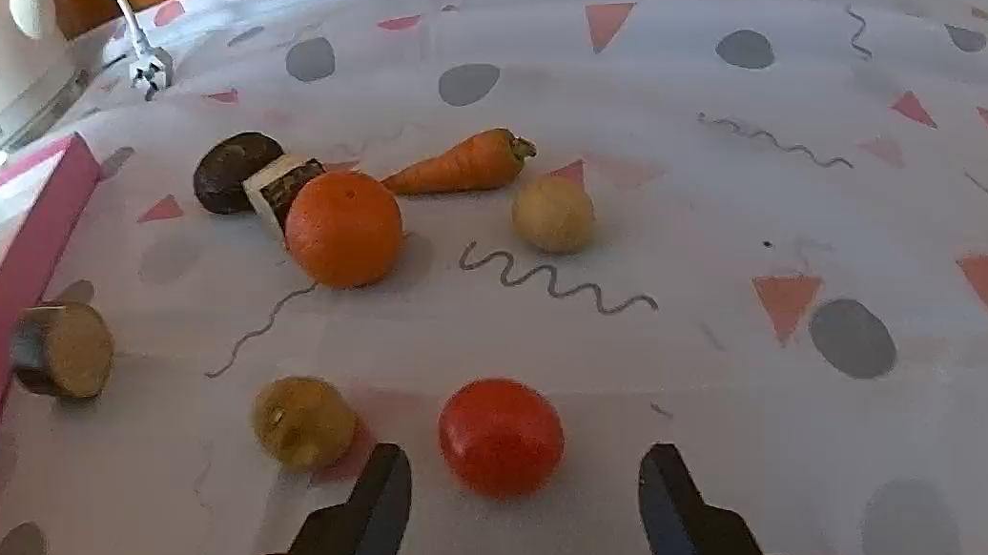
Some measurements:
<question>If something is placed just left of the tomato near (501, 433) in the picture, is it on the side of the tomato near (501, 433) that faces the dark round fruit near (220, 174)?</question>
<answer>yes</answer>
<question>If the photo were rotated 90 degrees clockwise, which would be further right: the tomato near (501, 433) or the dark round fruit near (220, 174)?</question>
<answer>the dark round fruit</answer>
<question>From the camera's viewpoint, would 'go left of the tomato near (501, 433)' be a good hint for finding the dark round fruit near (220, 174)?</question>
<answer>yes</answer>
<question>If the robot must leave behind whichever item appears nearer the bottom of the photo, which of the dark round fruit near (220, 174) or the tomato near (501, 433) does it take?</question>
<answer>the dark round fruit</answer>
